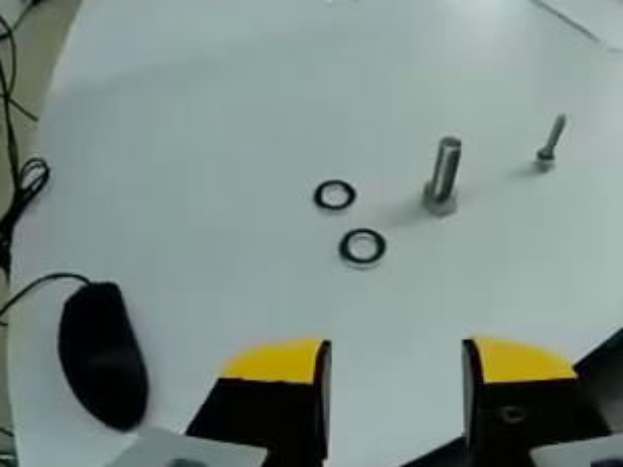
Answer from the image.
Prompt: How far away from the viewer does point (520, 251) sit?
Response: approx. 0.316 m

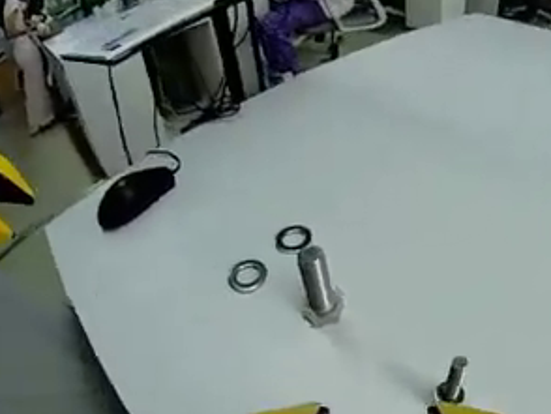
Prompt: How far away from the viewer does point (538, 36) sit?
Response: approx. 0.773 m

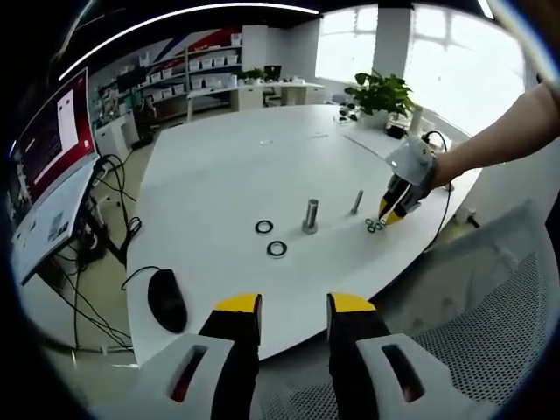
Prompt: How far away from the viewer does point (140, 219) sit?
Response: approx. 0.355 m

